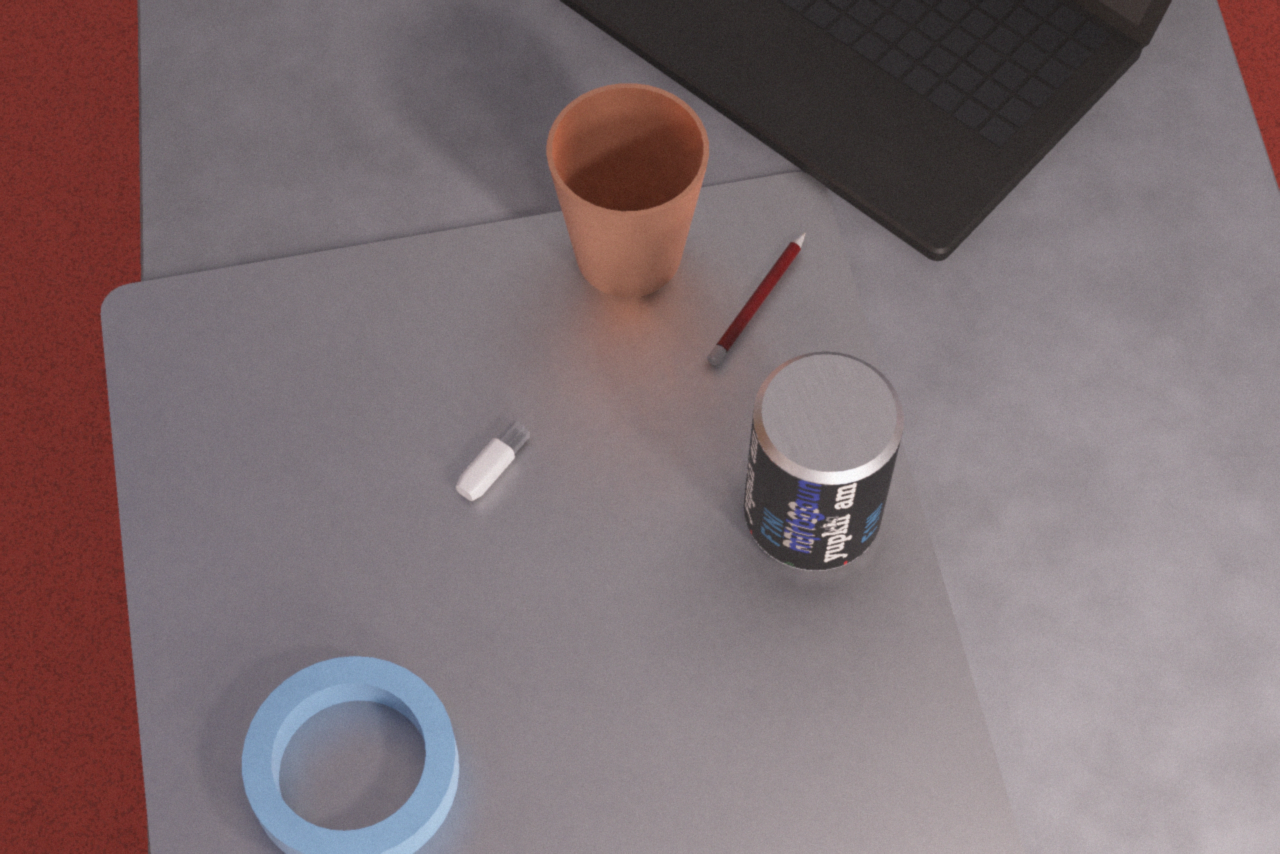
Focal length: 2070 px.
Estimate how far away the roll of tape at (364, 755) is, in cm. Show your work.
True size ≈ 10.6 cm
Edges: (242, 755), (457, 755)
Apparent size = 457 − 242 = 215 px
Distance = focal length × true size ÷ apparent size = 2070 × 10.6 ÷ 215 = 102.1 cm
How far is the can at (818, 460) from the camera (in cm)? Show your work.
True size ≈ 7.2 cm
Edges: (750, 444), (891, 478)
Apparent size = √((891 − 750)² + (478 − 444)²) = 145 px
Distance = focal length × true size ÷ apparent size = 2070 × 7.2 ÷ 145 = 102.8 cm
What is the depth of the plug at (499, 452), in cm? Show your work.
True size ≈ 5.1 cm
Edges: (462, 495), (523, 425)
Apparent size = √((523 − 462)² + (495 − 425)²) = 93 px
Distance = focal length × true size ÷ apparent size = 2070 × 5.1 ÷ 93 = 113.5 cm
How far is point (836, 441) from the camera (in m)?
1.002
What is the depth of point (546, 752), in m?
1.042
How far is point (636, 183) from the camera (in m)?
1.176
